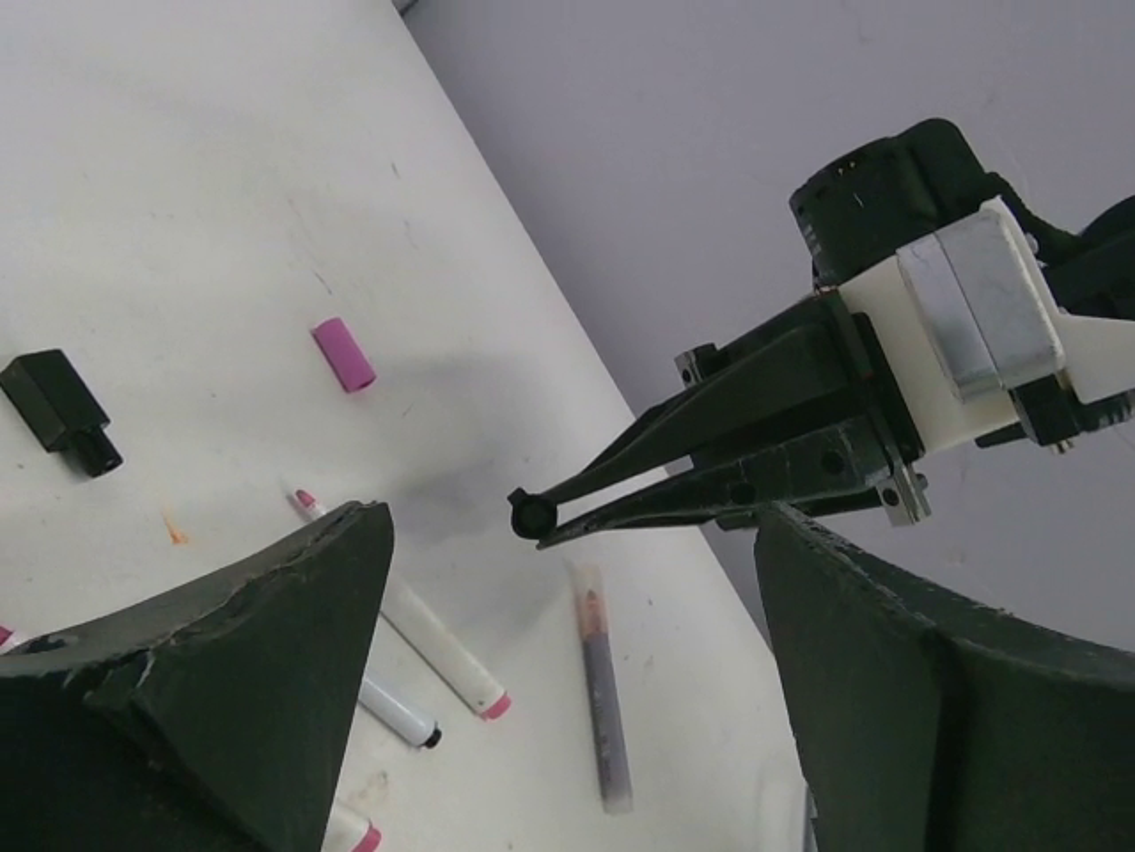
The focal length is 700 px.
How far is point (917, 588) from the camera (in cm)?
9.4
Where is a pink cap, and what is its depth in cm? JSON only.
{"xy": [344, 355], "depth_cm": 28.5}
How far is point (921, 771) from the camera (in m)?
0.076
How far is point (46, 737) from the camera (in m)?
0.055
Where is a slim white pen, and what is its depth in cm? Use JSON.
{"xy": [408, 613], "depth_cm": 24.5}
